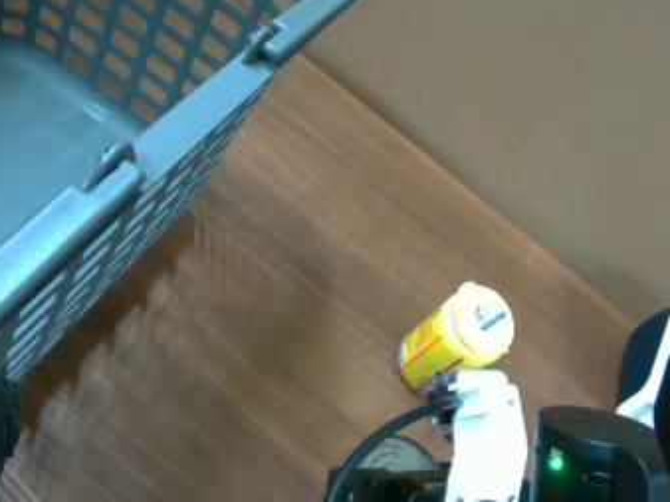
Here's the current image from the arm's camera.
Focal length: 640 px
how far is the yellow can in front of gripper along the direction its pointing
(Unit: millimetres) Tell me briefly.
=> About 295 mm.
To get my fingers lined up with the yellow can, which way and how far do I move sideways? (Unit: millimetres) Tell me briefly.
=> Maybe 91 mm right.
